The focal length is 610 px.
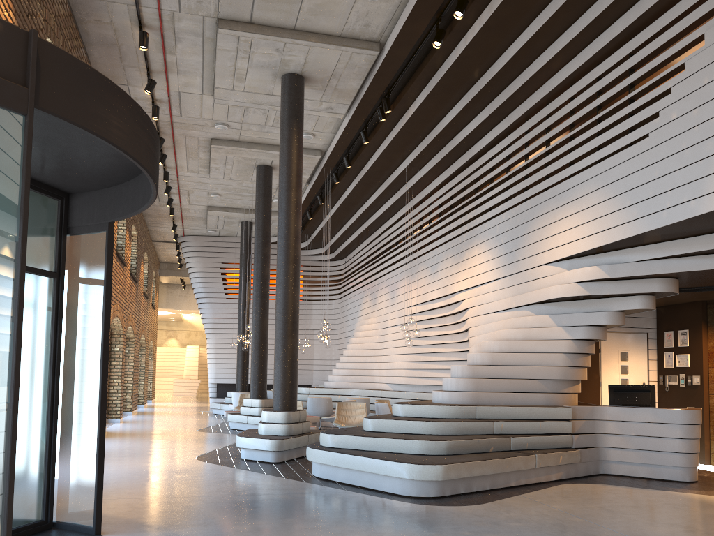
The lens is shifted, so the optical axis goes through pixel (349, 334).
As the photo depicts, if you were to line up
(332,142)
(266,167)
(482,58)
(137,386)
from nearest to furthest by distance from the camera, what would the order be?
(482,58), (332,142), (266,167), (137,386)

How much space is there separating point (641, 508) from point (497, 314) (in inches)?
173

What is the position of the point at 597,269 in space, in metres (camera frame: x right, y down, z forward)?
(3.10, -0.81, 7.70)

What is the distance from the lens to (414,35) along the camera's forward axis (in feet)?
27.8

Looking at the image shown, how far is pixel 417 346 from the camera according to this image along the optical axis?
14.2 metres

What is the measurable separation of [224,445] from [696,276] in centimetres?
768

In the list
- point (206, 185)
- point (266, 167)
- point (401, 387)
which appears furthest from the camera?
point (206, 185)

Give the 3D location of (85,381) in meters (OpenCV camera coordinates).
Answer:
(-2.12, 0.38, 4.94)

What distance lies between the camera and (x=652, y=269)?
287 inches

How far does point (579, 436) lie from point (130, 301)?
12.6 m

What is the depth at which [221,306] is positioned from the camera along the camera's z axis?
22078 millimetres

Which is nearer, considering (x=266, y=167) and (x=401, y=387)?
(x=266, y=167)

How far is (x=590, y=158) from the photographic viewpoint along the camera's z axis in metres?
7.72

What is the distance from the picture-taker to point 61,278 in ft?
16.4

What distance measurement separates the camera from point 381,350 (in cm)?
1629

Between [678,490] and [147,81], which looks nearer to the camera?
[678,490]

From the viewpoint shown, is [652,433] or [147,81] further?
[147,81]

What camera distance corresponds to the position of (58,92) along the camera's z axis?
113 inches

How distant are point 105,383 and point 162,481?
2684 mm

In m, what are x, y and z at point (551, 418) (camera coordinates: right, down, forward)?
(2.62, 1.09, 7.99)

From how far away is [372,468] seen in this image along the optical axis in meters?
6.74

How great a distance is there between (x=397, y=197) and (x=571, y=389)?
24.5 ft

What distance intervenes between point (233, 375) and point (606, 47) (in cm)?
1717
